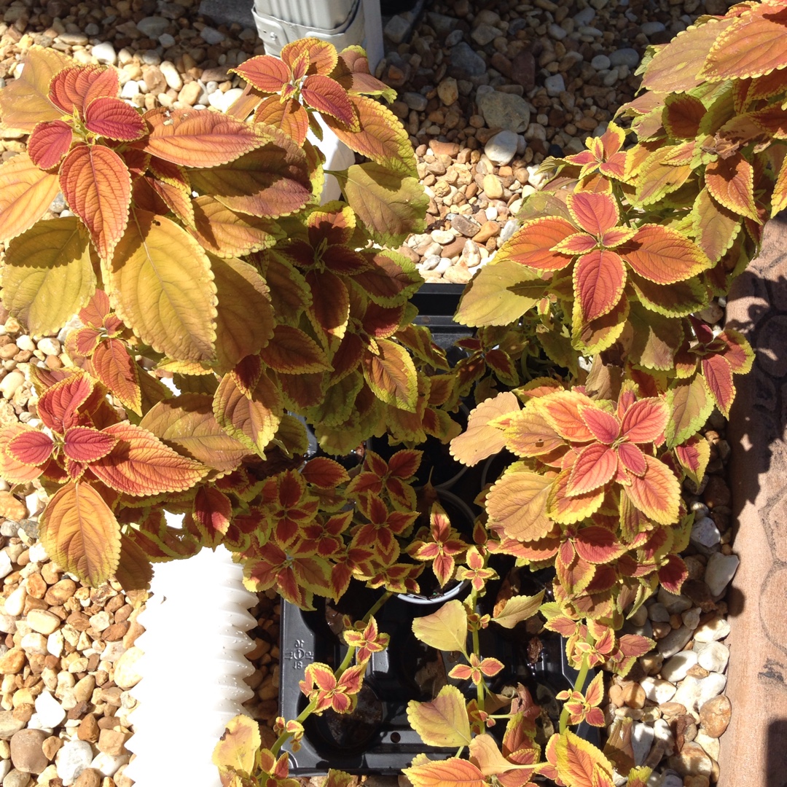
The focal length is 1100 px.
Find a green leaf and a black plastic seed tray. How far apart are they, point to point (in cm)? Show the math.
Green leaf: pixel (385, 202), depth ~ 80.7 cm
Black plastic seed tray: pixel (395, 682), depth ~ 107.8 cm
Gap across the image ~ 42.4 cm
Depth gap = 107.8 - 80.7 = 27.1 cm
Total distance = sqrt(gap across the image**2 + depth gap**2) = sqrt(42.4**2 + 27.1**2) = 50.3 cm
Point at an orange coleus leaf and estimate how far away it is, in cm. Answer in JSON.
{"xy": [198, 138], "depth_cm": 66.9}
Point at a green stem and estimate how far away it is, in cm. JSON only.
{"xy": [337, 675], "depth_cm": 95.7}
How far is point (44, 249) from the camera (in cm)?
69.8
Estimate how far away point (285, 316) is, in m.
0.755
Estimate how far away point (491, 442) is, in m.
0.897
